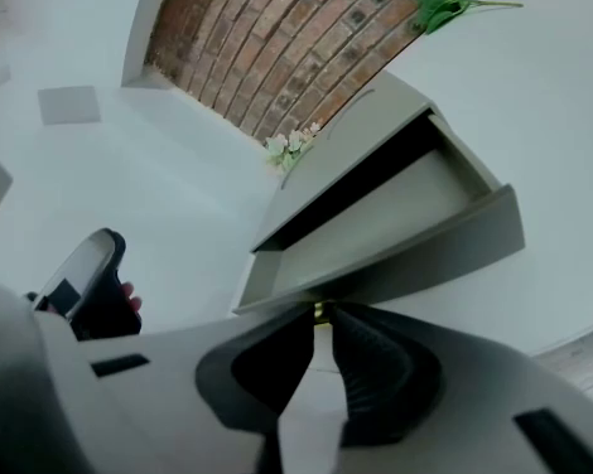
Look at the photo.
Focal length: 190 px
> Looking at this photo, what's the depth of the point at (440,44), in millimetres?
Somewhere near 166 millimetres.
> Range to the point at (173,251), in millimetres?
It's roughly 516 millimetres from the lens.
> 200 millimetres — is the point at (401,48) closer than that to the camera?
nope
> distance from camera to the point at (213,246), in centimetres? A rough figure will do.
About 59 centimetres from the camera.
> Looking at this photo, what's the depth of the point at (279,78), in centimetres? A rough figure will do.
Somewhere near 44 centimetres.
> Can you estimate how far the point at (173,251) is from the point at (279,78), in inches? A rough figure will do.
About 23 inches.
